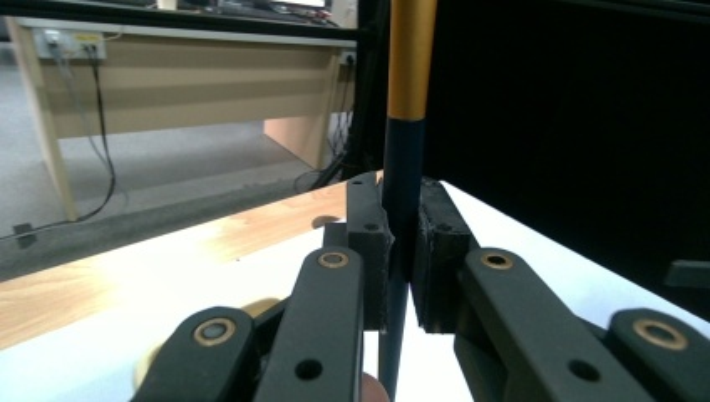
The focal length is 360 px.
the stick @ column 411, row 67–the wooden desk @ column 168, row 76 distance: 5.0 feet.
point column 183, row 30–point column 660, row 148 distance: 4.8 feet.
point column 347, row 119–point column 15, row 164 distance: 5.2 feet.
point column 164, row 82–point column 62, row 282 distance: 4.0 feet.
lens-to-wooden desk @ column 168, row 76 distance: 4.5 feet.
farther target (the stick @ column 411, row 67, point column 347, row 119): Point column 347, row 119.
